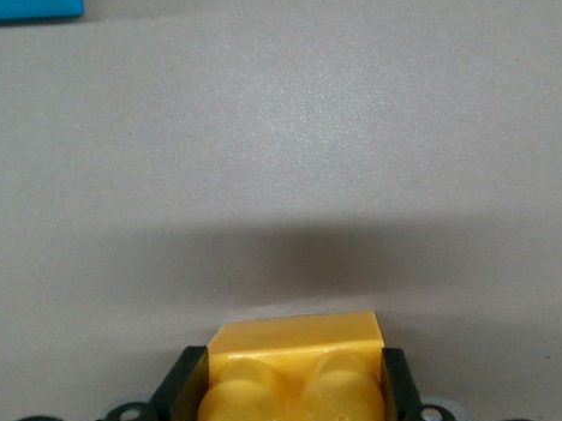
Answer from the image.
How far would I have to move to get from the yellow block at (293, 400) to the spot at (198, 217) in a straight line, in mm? about 79 mm
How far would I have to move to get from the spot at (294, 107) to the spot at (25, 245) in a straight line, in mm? about 124 mm
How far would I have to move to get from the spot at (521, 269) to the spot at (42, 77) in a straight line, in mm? about 210 mm
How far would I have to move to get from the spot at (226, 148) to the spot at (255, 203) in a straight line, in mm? about 25 mm
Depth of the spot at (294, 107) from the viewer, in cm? about 19 cm
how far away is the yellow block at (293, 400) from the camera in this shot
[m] about 0.16 m
